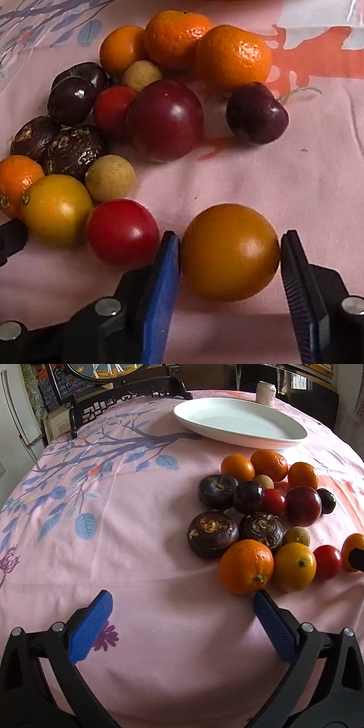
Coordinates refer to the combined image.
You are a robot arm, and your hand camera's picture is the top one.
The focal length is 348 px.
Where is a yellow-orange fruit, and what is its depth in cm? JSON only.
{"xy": [230, 259], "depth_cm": 10.5}
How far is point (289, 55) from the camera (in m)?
0.202
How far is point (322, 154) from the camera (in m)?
0.159
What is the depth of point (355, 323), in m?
0.068
